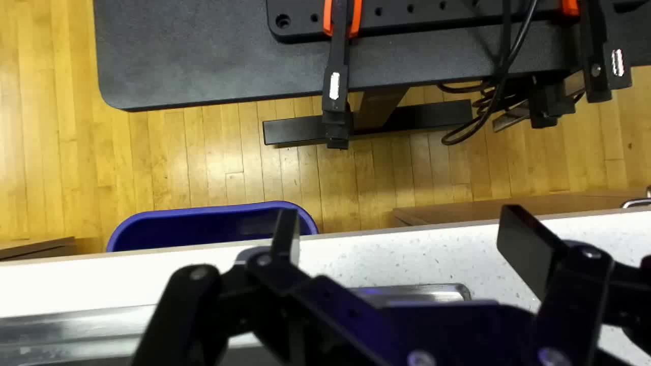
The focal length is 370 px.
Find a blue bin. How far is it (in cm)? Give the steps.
Location: (203, 210)
Edges: (112, 233), (310, 216)
Span in pixels = √((310 - 112)² + (233 - 216)²) = 199 px
Real span ≈ 35.8 cm
Depth = focal length · real span / span in pixels = 370 · 35.8 / 199 = 66.6 cm
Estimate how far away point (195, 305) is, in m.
0.092
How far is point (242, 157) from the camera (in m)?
1.166
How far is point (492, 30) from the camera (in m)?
0.301
